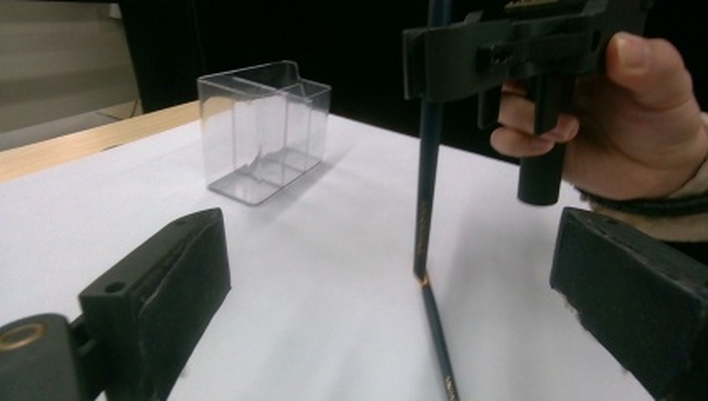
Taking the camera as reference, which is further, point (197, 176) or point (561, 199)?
point (561, 199)

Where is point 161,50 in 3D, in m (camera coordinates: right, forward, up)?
(-0.585, 1.090, 0.454)

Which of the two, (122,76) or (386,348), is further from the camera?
(122,76)

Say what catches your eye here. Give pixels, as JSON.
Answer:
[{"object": "held pencil", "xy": [428, 167]}]

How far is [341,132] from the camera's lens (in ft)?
1.656

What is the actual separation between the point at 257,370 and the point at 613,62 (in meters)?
0.223

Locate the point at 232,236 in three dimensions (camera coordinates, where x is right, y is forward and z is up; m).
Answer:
(-0.095, 0.283, -0.028)

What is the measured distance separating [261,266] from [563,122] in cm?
20.8

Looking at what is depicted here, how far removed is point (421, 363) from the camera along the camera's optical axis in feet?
0.697

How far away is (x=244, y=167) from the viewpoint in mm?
310

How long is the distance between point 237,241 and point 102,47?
5.086 feet

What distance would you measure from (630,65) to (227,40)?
3.568ft

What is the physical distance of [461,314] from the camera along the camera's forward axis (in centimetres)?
24.9

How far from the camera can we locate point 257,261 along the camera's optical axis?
264 millimetres

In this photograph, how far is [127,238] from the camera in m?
0.264

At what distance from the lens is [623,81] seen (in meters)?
0.155

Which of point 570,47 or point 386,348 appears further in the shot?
point 386,348

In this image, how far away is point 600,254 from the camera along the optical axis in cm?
7.5
